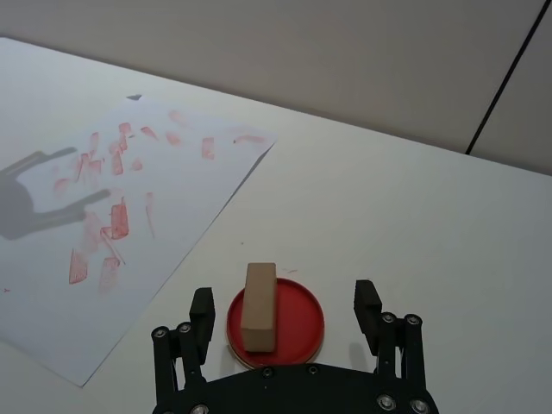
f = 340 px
- Not the length, the width: how wide is the stamp at (x=260, y=304)? [centimeters] Format: JSON
- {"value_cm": 2.1}
- What's the end-to-end length of the stamp at (x=260, y=304)? [centimeters] Format: JSON
- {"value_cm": 5.7}
- The small red dish at (x=297, y=316) — depth? [centimeters] Format: JSON
- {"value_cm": 24.0}
